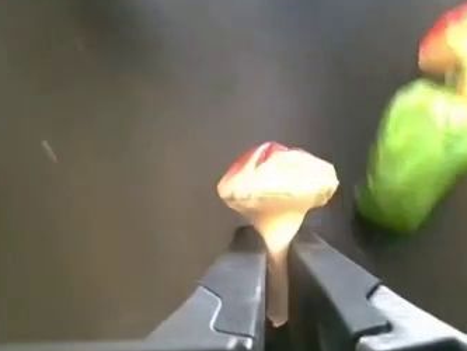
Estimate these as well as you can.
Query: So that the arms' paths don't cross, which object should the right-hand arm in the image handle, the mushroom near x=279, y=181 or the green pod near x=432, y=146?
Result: the green pod
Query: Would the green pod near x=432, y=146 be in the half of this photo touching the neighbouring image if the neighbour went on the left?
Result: no
